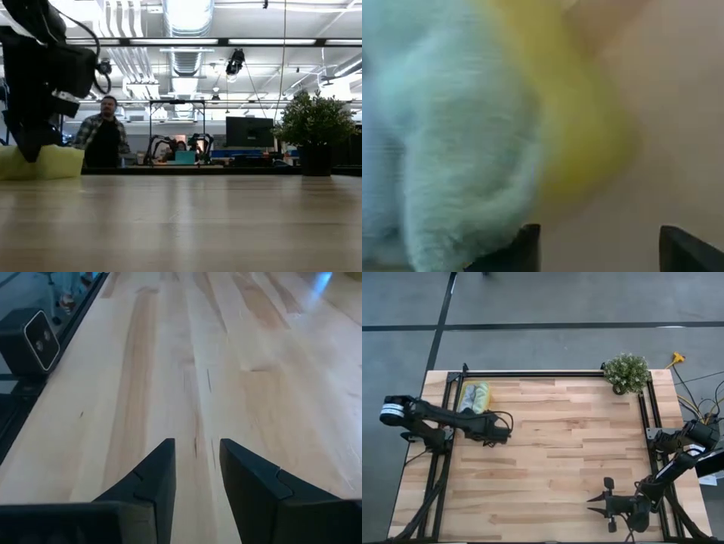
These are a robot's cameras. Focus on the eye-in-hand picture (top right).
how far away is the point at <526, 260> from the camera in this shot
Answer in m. Maybe 0.08 m.
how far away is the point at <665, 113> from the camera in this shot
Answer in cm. The depth is 14 cm.
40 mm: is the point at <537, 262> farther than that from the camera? Yes.
